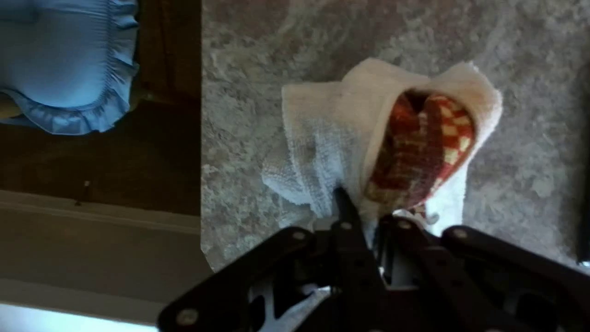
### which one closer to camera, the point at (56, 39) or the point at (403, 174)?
the point at (403, 174)

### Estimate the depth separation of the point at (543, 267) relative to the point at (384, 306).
about 0.023 meters

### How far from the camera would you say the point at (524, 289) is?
about 0.101 meters

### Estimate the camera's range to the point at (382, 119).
about 0.157 meters

